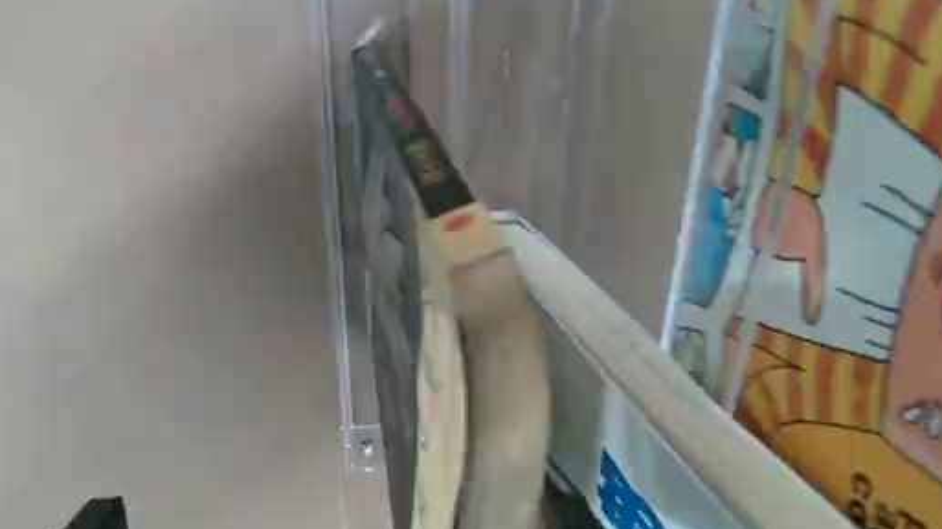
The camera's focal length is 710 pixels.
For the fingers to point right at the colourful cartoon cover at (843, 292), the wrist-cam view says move up.
